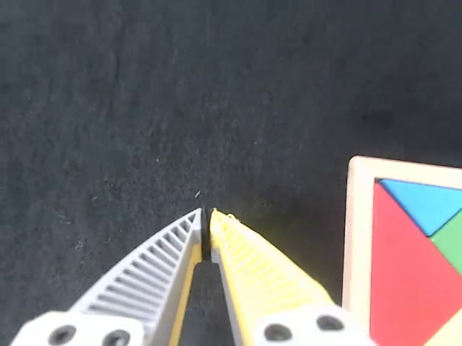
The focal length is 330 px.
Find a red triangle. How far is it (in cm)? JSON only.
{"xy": [416, 286], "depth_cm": 15.4}
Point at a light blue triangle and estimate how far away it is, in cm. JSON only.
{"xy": [430, 205], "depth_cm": 16.2}
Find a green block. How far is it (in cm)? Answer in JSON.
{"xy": [446, 239], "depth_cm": 15.9}
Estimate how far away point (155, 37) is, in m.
0.18
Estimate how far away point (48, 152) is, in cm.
17.0
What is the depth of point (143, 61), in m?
0.18
